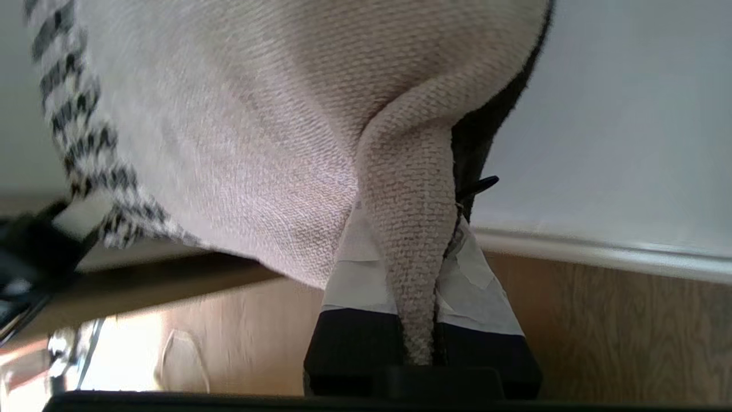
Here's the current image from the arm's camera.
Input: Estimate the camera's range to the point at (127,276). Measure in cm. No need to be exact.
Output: It's about 68 cm away.
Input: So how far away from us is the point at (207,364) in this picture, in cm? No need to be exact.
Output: Somewhere near 161 cm.
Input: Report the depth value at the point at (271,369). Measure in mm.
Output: It's 1269 mm away.
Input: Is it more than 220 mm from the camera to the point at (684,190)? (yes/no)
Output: yes
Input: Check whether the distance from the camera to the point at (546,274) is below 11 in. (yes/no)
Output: no
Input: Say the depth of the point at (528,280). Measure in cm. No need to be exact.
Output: Depth: 64 cm.
